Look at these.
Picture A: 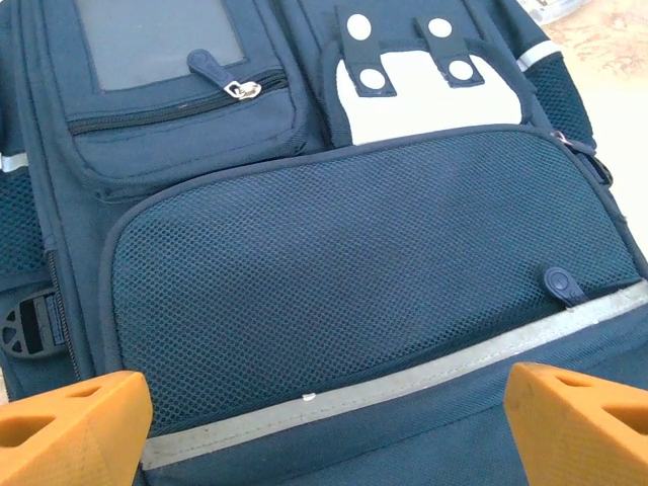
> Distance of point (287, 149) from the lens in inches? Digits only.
7.7
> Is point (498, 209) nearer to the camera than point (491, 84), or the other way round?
point (498, 209)
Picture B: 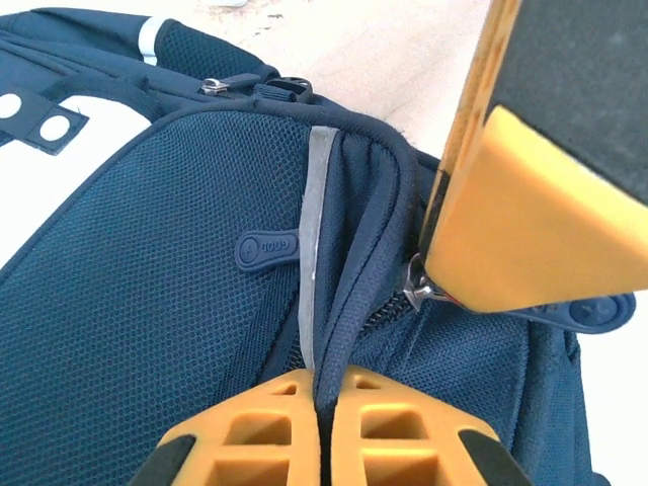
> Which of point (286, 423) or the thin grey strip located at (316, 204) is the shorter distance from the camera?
point (286, 423)
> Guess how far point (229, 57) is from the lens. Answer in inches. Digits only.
9.0
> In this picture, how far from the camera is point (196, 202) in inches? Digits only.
6.0
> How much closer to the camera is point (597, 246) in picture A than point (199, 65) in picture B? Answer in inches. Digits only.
1.4
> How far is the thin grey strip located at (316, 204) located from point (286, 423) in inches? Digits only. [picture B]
2.6
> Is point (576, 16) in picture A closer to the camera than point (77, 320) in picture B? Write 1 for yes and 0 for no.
0
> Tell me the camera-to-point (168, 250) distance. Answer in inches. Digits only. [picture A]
6.3
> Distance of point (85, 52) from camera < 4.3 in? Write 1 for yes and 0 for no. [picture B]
0
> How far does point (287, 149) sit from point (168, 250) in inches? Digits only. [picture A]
3.0
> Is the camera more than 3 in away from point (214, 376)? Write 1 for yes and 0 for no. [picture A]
1
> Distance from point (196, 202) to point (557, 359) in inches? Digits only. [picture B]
5.2
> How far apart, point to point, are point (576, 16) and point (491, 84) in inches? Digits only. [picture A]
10.1
